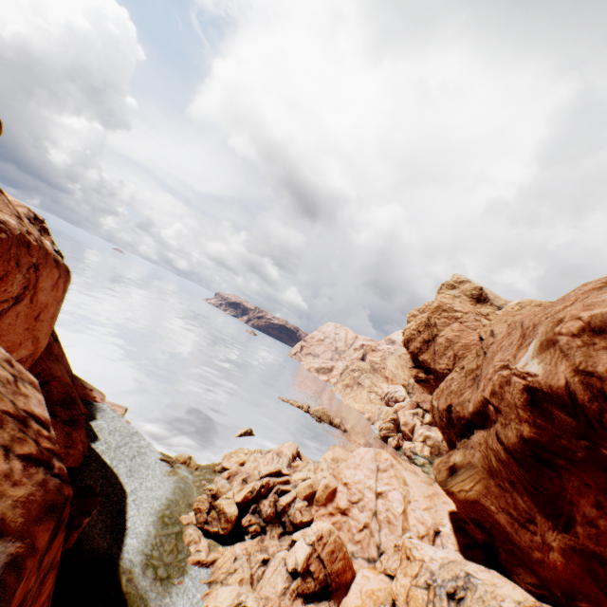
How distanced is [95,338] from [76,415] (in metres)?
34.5

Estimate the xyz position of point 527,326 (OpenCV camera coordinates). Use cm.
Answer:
(1131, 117, 1530)

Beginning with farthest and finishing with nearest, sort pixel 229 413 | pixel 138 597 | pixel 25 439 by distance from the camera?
pixel 229 413 > pixel 138 597 > pixel 25 439

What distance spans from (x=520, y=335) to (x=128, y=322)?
75.7 metres

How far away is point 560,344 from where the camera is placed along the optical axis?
1225cm

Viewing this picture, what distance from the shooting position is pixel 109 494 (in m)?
20.3

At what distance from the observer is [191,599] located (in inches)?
677

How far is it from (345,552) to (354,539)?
150 inches

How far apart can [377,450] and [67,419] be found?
23660 millimetres

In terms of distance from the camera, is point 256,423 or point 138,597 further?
point 256,423

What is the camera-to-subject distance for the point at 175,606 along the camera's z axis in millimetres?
16219

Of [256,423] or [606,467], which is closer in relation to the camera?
[606,467]

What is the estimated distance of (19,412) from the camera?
4.02 m

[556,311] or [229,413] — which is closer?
[556,311]

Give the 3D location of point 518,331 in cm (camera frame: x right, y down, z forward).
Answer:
(1156, 151, 1633)

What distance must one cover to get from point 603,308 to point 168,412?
1643 inches

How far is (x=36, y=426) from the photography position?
413cm

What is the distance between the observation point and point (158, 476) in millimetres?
25078

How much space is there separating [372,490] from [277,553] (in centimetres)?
829

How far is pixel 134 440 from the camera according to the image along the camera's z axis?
94.0ft

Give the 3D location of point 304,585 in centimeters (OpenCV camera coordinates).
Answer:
(8, 1660, 1786)

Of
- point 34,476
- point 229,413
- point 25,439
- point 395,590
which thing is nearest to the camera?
point 34,476

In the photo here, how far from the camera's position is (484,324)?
4784 cm
